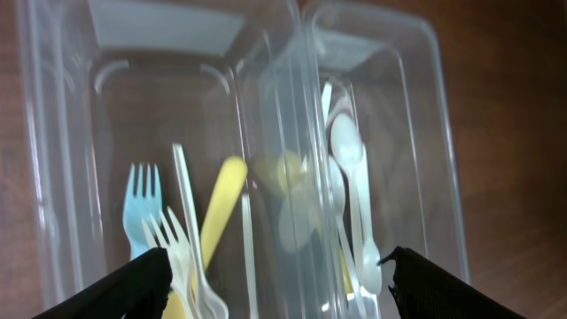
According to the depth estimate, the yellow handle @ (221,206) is 23.6 cm from the camera.
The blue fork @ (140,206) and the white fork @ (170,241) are 3.5 cm apart.
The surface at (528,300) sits 46.4 cm from the camera.
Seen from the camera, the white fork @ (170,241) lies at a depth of 21.9 cm.
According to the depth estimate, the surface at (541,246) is 50.1 cm from the camera.
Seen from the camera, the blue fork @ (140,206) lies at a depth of 21.3 cm.
